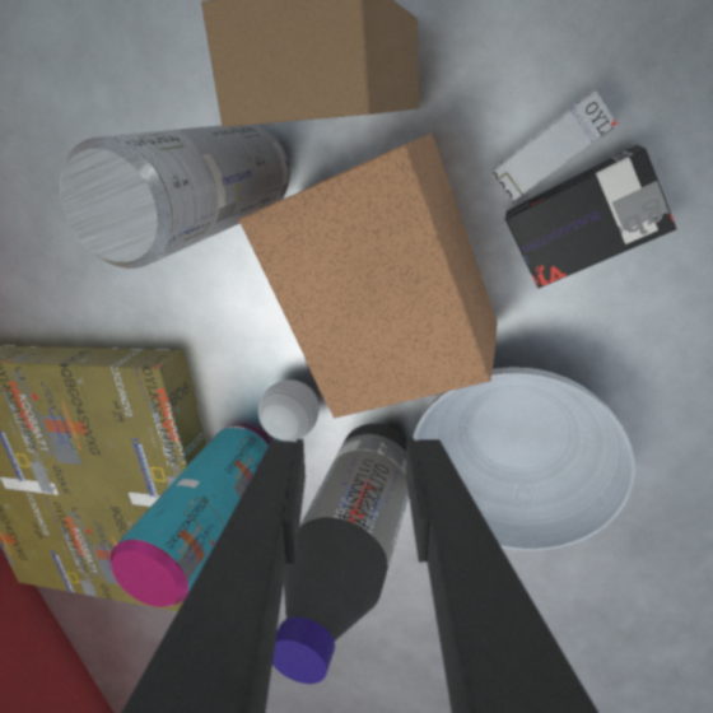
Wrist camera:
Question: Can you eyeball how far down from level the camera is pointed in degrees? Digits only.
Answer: 60

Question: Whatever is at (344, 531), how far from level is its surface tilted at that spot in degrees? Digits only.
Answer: 90

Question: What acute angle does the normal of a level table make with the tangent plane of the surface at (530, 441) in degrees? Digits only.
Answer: 90

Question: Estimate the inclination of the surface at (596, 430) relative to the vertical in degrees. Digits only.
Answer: 47

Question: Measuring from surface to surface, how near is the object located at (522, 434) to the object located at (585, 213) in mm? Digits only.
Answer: 45

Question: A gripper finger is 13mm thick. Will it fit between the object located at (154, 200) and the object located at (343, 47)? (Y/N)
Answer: Y

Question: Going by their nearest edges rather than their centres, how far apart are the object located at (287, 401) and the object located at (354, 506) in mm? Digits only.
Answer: 25

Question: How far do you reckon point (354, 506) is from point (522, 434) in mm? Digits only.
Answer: 126

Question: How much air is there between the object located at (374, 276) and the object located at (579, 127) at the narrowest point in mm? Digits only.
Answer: 25

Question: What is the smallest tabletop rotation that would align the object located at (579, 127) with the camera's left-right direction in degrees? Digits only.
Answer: 41

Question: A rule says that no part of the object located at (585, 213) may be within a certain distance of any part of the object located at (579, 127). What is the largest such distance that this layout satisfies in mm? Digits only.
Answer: 6

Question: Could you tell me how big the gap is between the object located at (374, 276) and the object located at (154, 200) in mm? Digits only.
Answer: 5

